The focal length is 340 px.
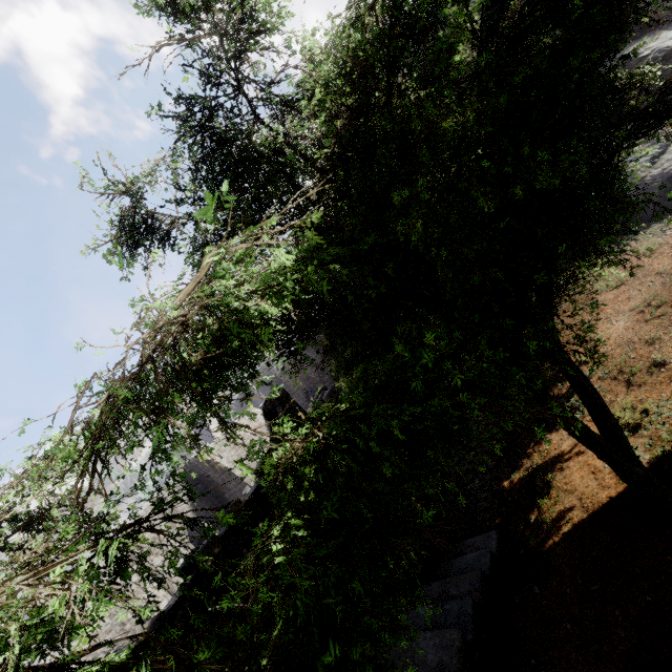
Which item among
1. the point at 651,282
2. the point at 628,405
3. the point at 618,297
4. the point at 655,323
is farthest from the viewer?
the point at 618,297

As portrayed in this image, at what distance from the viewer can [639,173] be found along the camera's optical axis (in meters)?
14.1

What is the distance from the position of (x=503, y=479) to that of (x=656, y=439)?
13.2 feet

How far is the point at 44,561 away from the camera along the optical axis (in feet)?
7.03

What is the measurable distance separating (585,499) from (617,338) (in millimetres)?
5599

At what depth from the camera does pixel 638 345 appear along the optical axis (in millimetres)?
9922

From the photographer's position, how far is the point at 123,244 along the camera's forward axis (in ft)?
17.9

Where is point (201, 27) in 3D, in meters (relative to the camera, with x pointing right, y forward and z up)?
(-1.68, 4.17, 3.83)

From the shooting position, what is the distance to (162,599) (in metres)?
21.0

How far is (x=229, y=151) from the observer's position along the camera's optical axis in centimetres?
448

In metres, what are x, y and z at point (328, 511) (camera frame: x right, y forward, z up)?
(-0.06, 2.60, -1.36)

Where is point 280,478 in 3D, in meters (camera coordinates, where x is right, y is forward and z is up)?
(-0.49, 2.96, -1.25)

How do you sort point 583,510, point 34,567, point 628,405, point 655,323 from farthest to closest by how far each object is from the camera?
point 655,323 → point 628,405 → point 583,510 → point 34,567

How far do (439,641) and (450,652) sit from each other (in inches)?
14.9

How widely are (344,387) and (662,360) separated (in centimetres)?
946

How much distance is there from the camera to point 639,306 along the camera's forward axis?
36.1 ft

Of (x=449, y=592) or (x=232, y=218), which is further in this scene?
(x=449, y=592)

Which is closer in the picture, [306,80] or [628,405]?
[306,80]

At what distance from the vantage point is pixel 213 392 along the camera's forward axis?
2197 millimetres

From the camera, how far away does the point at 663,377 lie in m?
8.64

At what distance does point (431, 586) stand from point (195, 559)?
363 inches

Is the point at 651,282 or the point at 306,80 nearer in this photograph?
the point at 306,80

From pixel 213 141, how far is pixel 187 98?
0.58 metres
